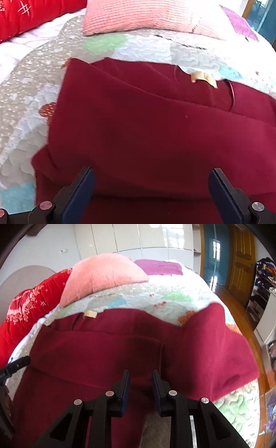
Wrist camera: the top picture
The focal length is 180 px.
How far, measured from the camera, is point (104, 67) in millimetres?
243

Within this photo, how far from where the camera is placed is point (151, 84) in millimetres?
242

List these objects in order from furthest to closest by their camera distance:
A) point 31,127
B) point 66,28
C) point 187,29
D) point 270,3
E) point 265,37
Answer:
1. point 265,37
2. point 270,3
3. point 187,29
4. point 66,28
5. point 31,127

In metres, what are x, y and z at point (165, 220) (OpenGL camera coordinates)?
(0.021, -0.089, -0.126)

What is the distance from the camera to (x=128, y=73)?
0.249 m

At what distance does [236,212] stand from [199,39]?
436mm

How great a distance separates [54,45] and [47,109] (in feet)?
0.584

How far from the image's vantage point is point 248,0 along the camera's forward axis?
5.901 feet

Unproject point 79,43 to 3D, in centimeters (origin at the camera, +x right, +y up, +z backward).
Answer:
(-11.7, 13.6, -32.2)

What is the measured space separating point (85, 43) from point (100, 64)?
0.109 metres

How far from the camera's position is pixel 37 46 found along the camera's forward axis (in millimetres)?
312

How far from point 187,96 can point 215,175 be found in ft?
0.515

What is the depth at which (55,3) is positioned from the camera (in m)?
0.375

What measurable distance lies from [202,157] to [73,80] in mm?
164

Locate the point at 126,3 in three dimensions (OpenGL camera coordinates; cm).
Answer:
(-2.7, 22.7, -32.4)

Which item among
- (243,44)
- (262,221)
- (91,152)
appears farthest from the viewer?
(243,44)

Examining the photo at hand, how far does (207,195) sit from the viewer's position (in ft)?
0.455

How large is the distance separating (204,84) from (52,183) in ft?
0.814

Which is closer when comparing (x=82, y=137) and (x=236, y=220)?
(x=236, y=220)

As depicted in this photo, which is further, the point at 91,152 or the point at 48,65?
the point at 48,65

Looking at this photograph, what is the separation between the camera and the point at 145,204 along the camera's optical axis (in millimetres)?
134

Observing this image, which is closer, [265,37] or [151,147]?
[151,147]

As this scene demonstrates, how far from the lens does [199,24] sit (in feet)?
1.317
